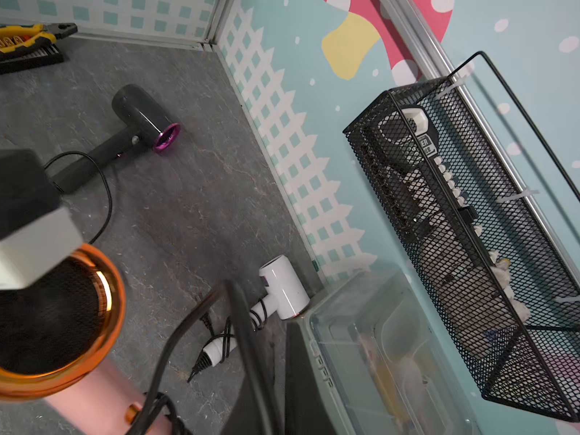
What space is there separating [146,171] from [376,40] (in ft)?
1.648

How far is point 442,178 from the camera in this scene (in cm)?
35.0

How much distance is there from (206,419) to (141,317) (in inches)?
7.81

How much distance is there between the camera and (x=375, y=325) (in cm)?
41.3

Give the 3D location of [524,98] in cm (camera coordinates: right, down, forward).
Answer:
(31.8, -15.2, 35.1)

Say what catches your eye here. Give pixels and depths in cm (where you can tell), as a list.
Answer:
- black dryer (141, 112): 44.3 cm
- cord (177, 333)

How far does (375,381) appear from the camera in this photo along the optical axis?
1.330ft

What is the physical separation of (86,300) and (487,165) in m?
0.474

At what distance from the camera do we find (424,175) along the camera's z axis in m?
0.330

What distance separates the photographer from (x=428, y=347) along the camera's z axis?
0.475 m

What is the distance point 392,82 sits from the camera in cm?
45.0

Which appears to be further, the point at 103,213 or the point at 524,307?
the point at 103,213

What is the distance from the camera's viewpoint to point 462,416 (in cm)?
47.2

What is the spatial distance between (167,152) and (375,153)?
433mm

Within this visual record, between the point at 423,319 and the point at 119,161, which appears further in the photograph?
the point at 423,319

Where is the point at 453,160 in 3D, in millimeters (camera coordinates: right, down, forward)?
(248, -82, 388)

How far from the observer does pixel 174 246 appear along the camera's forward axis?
0.469 metres

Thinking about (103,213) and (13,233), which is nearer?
(13,233)
